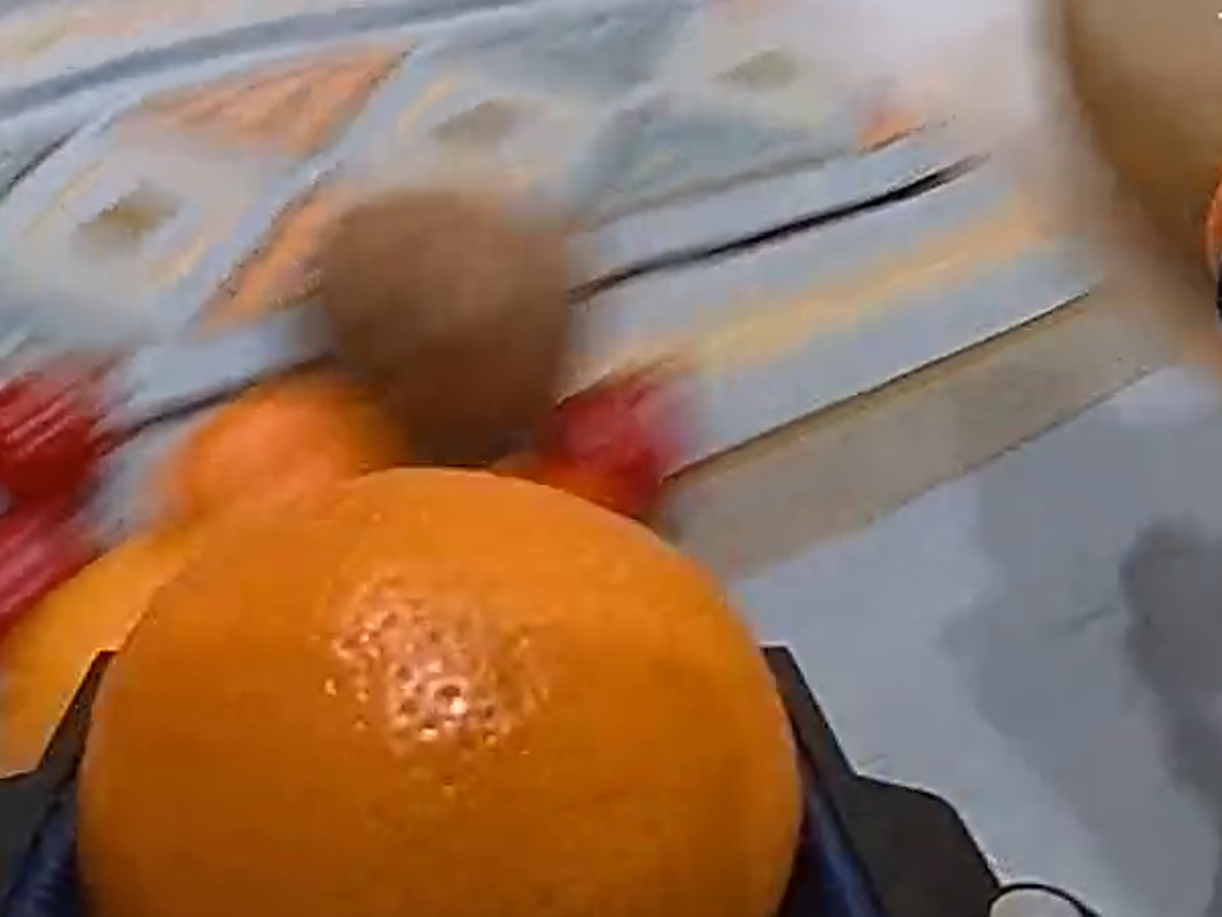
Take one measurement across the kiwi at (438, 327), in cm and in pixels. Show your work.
Actual size ≈ 4.7 cm
Opposite edges: (326, 327), (571, 327)
Size in the image = 571 - 326 = 245 px
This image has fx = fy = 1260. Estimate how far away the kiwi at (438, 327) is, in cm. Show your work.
Depth = focal length * actual size / size in the image = 1260 * 4.7 / 245 = 24.2 cm
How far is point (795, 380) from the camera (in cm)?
28.3
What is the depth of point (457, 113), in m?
0.35
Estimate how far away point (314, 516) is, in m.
0.09
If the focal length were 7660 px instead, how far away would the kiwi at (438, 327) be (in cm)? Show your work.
Depth = focal length * actual size / size in the image = 7660 * 4.7 / 245 = 146.9 cm
